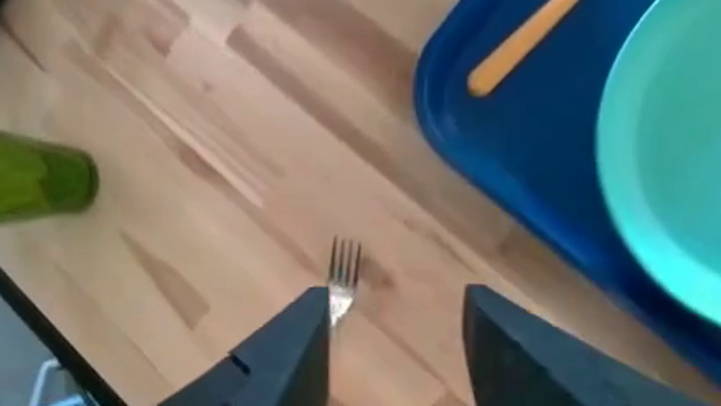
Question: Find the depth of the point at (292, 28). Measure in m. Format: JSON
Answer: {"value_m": 0.440}

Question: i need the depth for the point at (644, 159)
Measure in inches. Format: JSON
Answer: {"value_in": 14.3}

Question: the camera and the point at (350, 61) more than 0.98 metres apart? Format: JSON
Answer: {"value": false}

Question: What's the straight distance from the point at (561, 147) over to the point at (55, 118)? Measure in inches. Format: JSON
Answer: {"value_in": 17.9}

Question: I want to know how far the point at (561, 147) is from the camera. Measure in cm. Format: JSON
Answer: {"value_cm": 38.4}

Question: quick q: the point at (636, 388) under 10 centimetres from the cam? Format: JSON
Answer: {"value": true}

